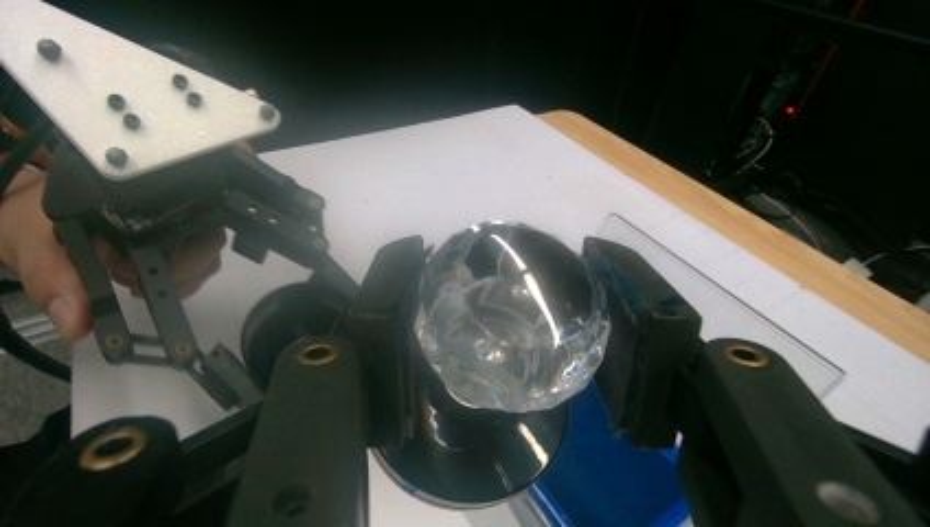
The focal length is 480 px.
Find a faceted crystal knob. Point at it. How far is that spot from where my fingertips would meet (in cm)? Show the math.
Where the fingertips would meet: pixel (501, 291), depth ≈ 11.2 cm
Faceted crystal knob: pixel (512, 317), depth ≈ 8.3 cm
Forward = object depth - fingertip depth = 8.3 - 11.2 = -2.9 cm
Right of the fingertips ≈ -0.1 cm
Down from the fingertips ≈ 0.3 cm
Straight-line distance = sqrt(forward^2 + right^2 + down^2) = sqrt((-2.9)^2 + (-0.1)^2 + 0.3^2) = 2.9 cm
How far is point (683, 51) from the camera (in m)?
1.323
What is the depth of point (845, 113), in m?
1.567
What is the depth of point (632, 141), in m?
1.525
